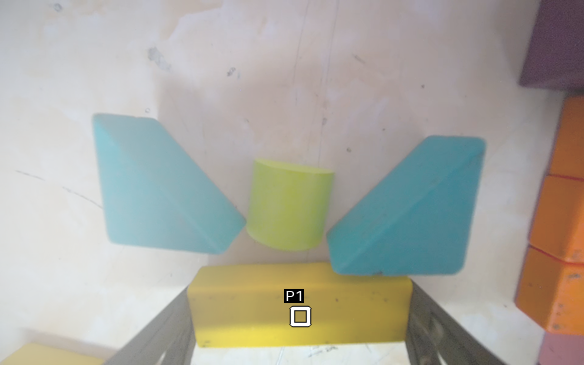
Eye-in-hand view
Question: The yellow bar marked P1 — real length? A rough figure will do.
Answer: Approx. 0.09 m

